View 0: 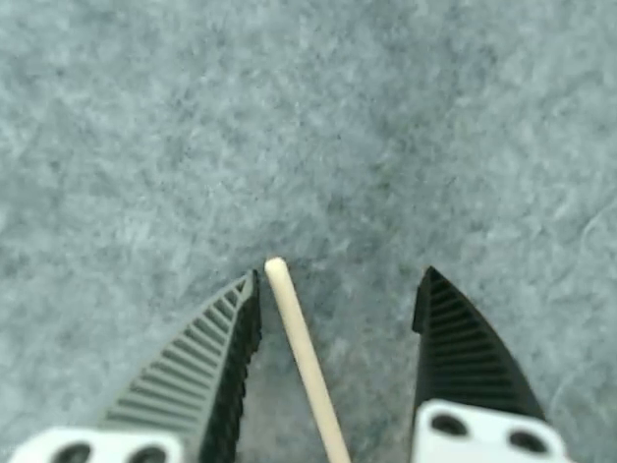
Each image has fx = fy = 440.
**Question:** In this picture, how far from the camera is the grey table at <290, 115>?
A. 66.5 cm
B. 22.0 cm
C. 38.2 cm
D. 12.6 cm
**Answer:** D.

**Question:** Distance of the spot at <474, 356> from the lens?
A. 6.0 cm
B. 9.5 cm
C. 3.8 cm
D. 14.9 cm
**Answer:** B.

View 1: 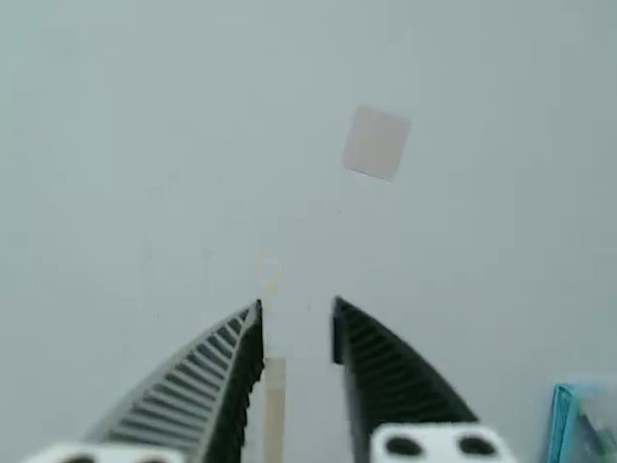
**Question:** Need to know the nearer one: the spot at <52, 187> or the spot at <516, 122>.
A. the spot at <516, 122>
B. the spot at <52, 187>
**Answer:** B.

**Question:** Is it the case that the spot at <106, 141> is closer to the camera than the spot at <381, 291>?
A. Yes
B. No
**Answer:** A.

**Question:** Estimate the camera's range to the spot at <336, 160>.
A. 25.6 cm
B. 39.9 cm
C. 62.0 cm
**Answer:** B.

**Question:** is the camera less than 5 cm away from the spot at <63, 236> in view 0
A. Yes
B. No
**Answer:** B.

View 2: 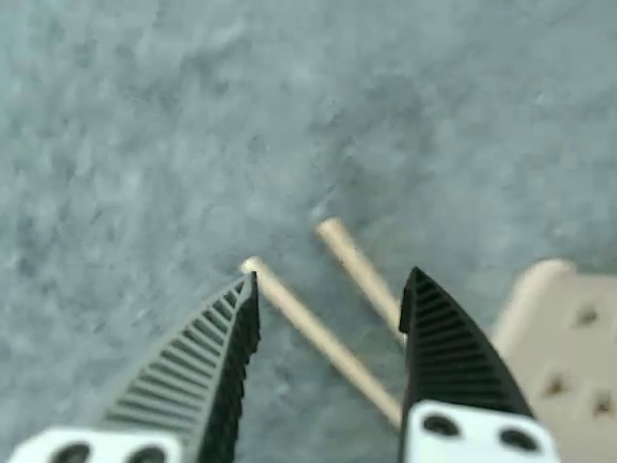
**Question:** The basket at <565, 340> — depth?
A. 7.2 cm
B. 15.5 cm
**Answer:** B.

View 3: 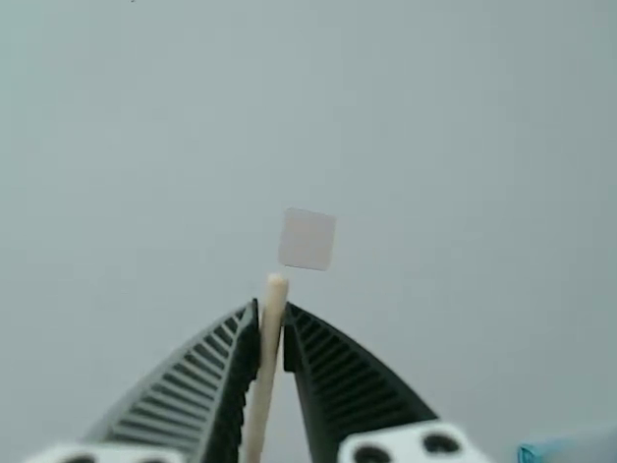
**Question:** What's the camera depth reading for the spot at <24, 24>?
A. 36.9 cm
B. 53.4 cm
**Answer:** A.

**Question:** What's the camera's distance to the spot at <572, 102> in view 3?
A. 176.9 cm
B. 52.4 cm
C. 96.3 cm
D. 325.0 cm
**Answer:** B.

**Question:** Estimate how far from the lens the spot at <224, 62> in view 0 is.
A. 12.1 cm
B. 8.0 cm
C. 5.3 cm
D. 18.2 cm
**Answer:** A.

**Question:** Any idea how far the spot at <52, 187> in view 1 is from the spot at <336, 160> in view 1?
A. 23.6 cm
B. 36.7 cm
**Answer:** A.

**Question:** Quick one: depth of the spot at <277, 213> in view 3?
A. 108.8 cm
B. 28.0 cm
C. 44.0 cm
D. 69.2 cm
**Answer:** C.

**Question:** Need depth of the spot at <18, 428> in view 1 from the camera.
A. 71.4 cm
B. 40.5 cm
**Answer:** B.

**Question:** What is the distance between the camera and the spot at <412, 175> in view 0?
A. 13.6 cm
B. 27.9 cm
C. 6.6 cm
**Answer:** A.

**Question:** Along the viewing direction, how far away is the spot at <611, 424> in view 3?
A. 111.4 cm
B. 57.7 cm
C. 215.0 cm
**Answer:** B.

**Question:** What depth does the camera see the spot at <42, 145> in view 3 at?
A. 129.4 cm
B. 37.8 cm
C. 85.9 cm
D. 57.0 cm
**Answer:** B.

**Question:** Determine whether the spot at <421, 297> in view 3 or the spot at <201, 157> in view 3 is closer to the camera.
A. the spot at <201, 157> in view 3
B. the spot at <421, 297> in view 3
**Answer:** A.

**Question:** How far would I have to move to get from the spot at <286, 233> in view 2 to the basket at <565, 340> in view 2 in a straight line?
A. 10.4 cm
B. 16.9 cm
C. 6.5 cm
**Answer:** A.

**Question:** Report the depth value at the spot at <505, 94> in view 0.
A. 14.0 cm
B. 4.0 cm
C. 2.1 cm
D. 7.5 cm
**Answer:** A.

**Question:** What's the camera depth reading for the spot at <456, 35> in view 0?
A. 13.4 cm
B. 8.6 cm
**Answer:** A.

